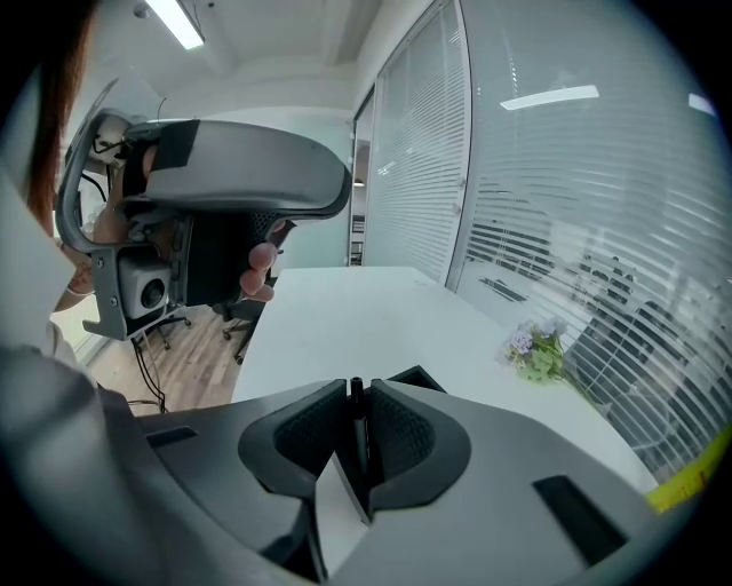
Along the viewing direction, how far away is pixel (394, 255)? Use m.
1.028 m.
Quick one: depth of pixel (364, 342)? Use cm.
31.6 cm.
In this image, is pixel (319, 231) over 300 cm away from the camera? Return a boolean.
False
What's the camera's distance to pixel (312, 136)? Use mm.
1670 mm.
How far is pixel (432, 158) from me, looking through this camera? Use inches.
23.2 in.
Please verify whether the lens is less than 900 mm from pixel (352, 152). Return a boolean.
False
